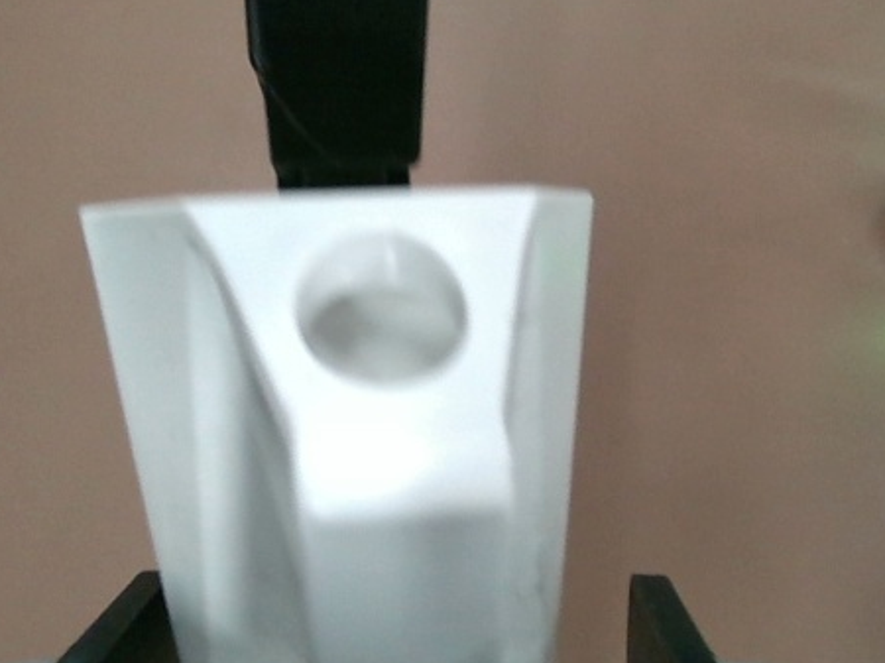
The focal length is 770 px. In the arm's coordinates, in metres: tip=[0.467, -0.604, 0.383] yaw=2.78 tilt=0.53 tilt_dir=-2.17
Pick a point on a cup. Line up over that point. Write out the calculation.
Cup: pixel (358, 502)
Spot straight below the gripper: (404, 619)
Gap right in the picture ≈ -0.012 m
Gap up in the picture ≈ 0.008 m
Picture right, in the arm's axes = (cos(yaw), sin(yaw)) = (cos(2.78), sin(2.78)) = (-0.935, 0.354)
Picture up, in the arm's axes = (-sin(yaw), cos(yaw)) = (-0.354, -0.935)
Move = gap right × picture right + gap up × picture up = -0.012 × (-0.935, 0.354) + 0.008 × (-0.354, -0.935) = (0.008, -0.012) m
Target = tip + move = (0.467, -0.604) + (0.008, -0.012) = (0.475, -0.616) m
Distance to move = √(0.008² + (-0.012)²) = 0.014 m
Lined up already (within 0.02 m)? 0.014 < 0.02, so yes
